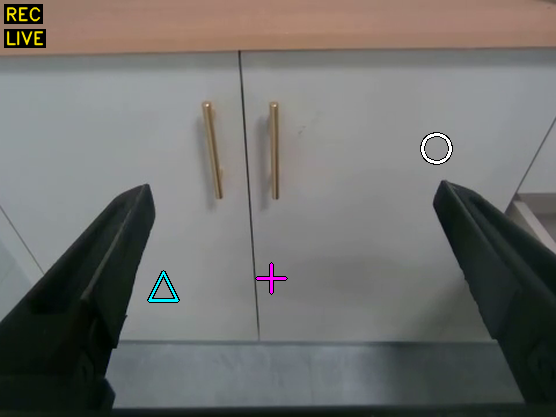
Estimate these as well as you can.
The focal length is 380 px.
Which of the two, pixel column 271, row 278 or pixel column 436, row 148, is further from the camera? pixel column 271, row 278
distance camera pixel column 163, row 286 ~68.8 centimeters
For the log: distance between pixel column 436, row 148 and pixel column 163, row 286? ~50.9 centimeters
